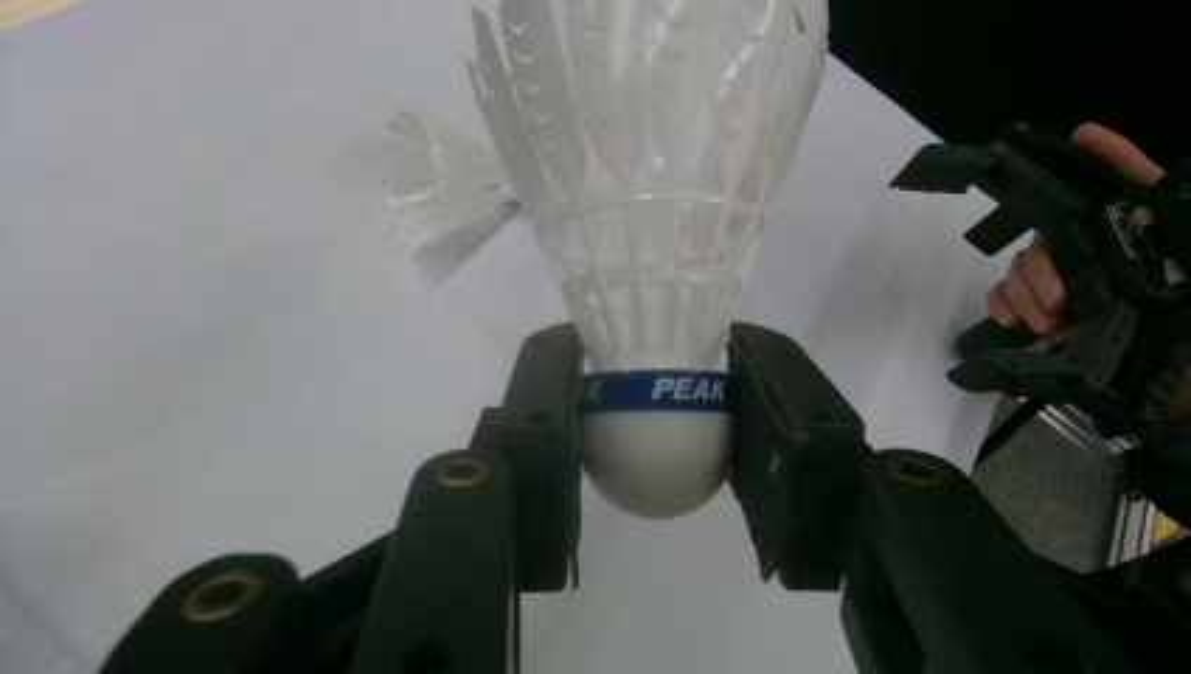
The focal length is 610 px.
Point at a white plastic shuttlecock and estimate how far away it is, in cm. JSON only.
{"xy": [448, 183], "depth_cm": 26.6}
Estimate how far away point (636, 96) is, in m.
0.077
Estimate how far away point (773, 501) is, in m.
0.079
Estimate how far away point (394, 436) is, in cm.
26.0
